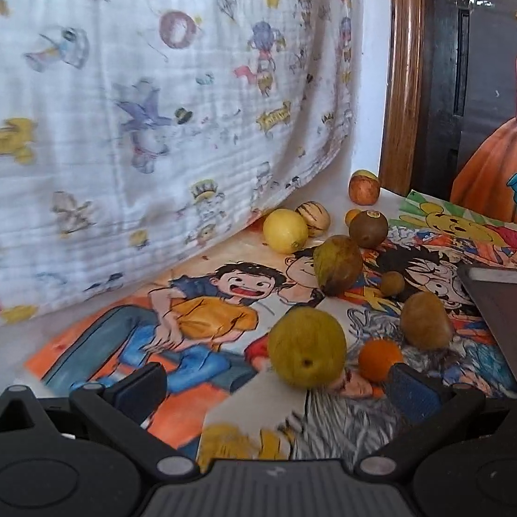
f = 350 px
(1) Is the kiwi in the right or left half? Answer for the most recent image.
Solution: right
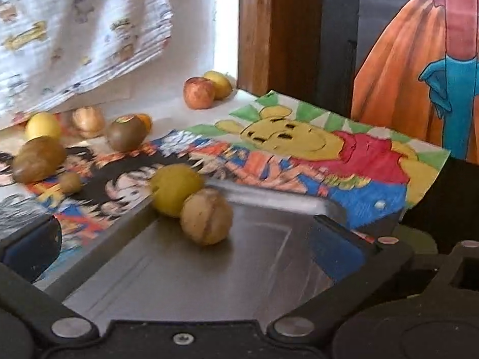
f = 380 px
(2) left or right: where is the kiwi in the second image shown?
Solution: left
